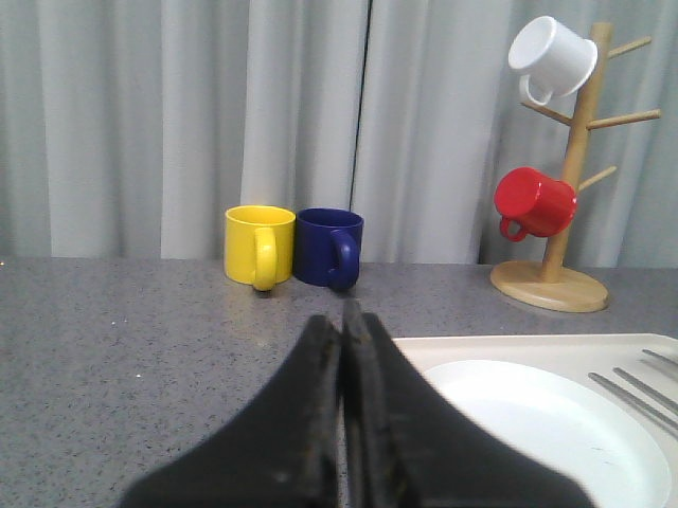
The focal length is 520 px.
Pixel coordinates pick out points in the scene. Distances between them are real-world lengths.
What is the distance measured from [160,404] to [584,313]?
1.649 ft

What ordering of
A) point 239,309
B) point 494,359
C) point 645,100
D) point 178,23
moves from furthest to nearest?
point 645,100, point 178,23, point 239,309, point 494,359

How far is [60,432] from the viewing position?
0.371 metres

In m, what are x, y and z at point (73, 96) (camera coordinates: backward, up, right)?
(-0.633, 0.162, -0.322)

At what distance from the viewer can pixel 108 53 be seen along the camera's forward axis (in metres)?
0.647

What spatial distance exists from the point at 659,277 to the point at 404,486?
34.71 inches

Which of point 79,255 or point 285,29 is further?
point 79,255

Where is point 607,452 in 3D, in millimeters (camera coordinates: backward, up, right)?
(-389, -165, 199)

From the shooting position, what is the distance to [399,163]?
72.1 centimetres

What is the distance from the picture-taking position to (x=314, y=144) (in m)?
0.697

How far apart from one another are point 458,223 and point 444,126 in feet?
0.469

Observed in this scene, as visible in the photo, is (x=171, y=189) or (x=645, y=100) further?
(x=645, y=100)

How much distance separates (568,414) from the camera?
428 millimetres

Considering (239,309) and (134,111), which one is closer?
(239,309)

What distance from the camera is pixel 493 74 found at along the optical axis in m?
0.689

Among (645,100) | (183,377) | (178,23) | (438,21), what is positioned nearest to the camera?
(183,377)

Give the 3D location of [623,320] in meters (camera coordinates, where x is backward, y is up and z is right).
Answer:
(-0.636, -0.109, 0.344)

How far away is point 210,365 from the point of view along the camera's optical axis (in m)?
0.466

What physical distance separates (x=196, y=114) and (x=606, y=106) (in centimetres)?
57.3

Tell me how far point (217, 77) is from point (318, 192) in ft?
0.645

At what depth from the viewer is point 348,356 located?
0.106 m

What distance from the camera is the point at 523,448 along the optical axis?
1.282 feet

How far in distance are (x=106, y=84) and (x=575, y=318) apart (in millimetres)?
643
